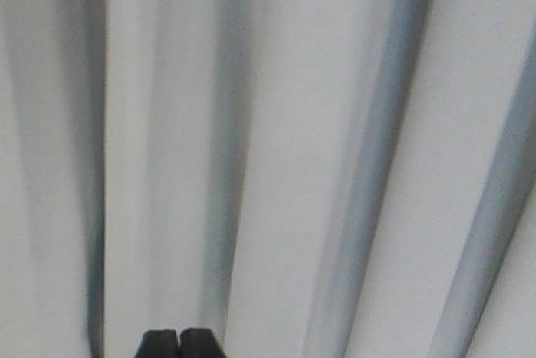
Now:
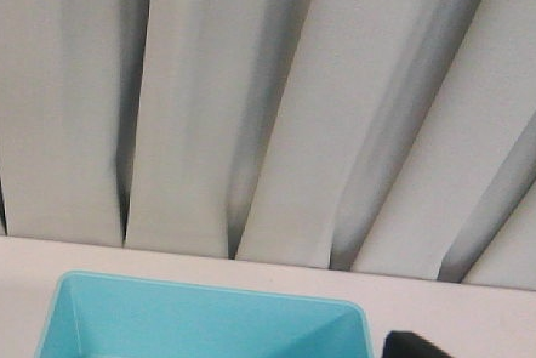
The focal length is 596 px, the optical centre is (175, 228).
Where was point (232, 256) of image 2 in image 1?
out of view
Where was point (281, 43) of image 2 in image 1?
[228, 213]
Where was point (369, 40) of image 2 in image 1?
[302, 208]
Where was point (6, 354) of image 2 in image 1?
out of view
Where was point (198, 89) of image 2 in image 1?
[157, 258]
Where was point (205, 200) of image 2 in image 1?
hidden
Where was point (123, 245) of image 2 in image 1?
out of view
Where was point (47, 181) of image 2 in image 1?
[23, 353]
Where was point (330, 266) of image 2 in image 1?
out of view
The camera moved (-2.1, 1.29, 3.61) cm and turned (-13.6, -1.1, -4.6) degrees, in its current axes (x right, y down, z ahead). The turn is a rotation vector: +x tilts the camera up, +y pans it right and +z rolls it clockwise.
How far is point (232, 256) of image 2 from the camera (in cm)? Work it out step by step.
Same point in image 1: out of view, so can't triangulate
Depth: about 65.5 cm
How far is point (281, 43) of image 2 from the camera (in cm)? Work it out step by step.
Same point in image 1: (228, 213)
Lens distortion: small
Corrected for the turn = (228, 213) rotated by (13.6, 1.1, 4.6) degrees = (249, 73)
Parallax in x = 249 - 281 = -32 px
Pixels from centre = 249 - 175 = 74 px
Depth = (focal length * move right - pixels from centre * move ahead) / parallax = (596 * (-2.1) - 74 * 3.61) / (-32) = (-1251.6 - 267.14) / (-32) = -1518.74 / (-32) = 47.5 cm
